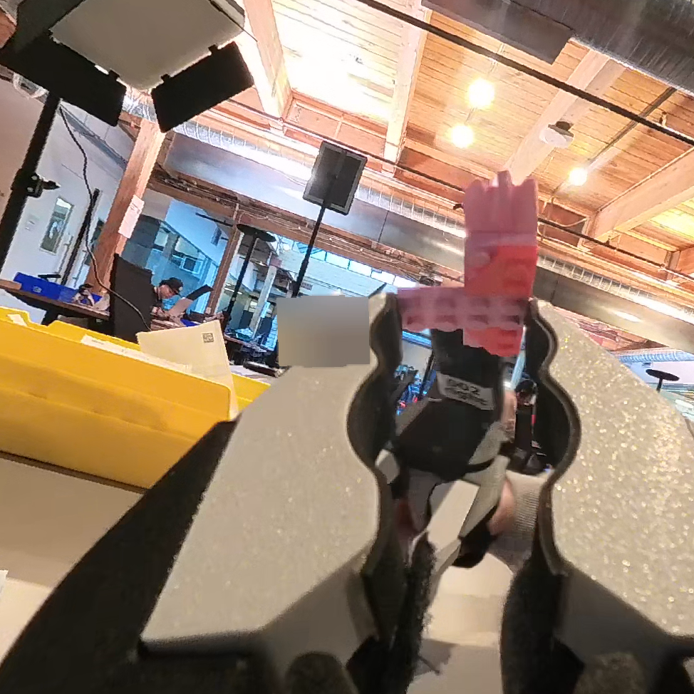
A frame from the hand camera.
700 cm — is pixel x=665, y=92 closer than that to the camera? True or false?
true

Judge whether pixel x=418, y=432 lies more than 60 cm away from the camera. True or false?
false

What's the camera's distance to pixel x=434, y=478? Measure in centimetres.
36.1 cm

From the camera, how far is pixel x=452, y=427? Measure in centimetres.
37.4 cm

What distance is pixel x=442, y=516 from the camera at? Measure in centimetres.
32.2 cm

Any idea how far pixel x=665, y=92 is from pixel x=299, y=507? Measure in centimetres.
463.2 cm

